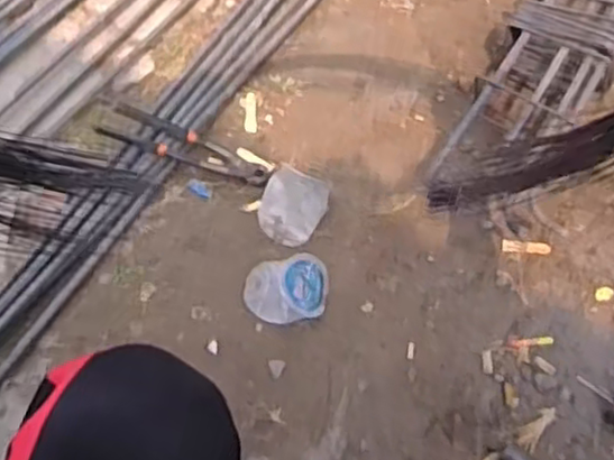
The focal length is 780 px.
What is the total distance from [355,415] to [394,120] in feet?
1.373

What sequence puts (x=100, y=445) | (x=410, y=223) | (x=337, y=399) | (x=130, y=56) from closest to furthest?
(x=100, y=445) < (x=337, y=399) < (x=410, y=223) < (x=130, y=56)

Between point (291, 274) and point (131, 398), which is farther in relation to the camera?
point (291, 274)

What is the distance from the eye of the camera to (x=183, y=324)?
3.023 ft

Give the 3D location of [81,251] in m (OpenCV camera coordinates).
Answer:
(-0.271, 0.026, 0.946)

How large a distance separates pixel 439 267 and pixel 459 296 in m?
0.045

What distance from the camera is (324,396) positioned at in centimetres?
87.5

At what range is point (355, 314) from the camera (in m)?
0.921

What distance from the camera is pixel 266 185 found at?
99.1 cm

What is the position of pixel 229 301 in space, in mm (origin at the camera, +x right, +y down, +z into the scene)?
(-93, 85, 939)

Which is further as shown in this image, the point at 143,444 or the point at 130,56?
the point at 130,56

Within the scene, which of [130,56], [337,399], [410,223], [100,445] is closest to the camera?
[100,445]

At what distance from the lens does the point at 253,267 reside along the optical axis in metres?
0.961

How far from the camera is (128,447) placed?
0.453 metres

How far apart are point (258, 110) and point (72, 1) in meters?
0.329

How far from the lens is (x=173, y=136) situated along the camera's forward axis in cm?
99.8

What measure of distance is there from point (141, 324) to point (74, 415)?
1.569 feet

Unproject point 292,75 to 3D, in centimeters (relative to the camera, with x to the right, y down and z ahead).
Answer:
(-2.1, -21.8, 110.7)

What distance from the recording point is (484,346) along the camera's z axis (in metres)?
0.906

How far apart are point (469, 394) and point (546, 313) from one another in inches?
5.87

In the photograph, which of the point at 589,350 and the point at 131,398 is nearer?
the point at 131,398

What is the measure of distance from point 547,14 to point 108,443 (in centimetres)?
77.9

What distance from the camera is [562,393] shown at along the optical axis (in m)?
0.882
